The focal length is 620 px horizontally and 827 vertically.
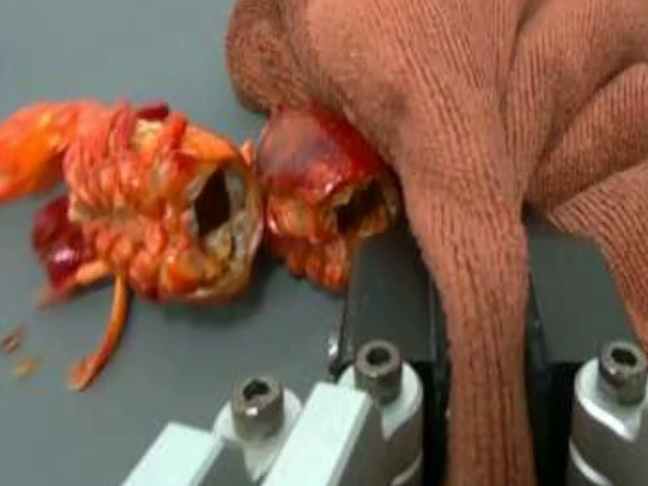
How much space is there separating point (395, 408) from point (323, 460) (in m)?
0.02

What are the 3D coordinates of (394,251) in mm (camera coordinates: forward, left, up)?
(110, -13, -1)

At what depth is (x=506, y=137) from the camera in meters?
0.12

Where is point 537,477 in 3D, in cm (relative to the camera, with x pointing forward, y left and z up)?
(9.2, -3.3, -2.7)

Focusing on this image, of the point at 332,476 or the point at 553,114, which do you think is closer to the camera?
the point at 332,476

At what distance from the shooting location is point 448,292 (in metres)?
0.10

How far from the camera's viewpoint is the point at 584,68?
129 millimetres

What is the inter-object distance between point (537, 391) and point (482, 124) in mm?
37

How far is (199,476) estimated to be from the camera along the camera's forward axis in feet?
0.25

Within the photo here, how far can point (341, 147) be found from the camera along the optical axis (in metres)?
0.13

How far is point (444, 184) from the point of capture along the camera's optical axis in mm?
103

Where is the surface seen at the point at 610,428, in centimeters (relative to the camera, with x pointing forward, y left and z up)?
(7.8, -3.8, -1.8)

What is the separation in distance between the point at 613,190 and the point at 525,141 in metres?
0.03

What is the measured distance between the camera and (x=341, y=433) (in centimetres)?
7.5

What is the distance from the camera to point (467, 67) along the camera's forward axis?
11.1 centimetres

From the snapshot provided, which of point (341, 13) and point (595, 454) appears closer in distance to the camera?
point (595, 454)

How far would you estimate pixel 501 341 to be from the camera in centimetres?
9.3

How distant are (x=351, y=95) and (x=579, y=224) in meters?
0.05

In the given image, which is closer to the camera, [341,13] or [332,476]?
[332,476]
